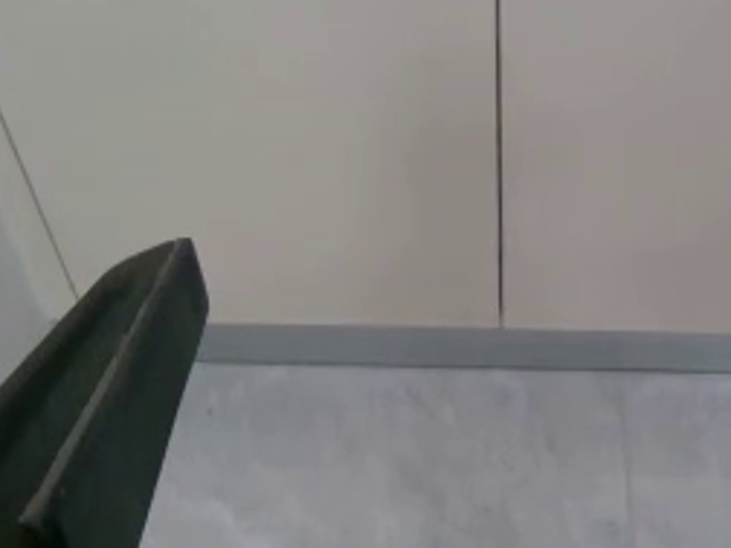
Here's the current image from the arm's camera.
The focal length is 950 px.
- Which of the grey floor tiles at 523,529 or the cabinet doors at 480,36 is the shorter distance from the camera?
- The cabinet doors is closer.
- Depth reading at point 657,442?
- It's roughly 35.0 in from the lens.
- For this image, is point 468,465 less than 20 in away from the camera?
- No
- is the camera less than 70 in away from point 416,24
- Yes
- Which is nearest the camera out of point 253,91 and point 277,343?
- The closer one is point 253,91.
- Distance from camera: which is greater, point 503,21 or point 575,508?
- Point 575,508 is the more distant one.
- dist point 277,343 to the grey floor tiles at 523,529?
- Best guess: 13.1 in.
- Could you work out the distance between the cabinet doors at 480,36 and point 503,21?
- 0.8 in
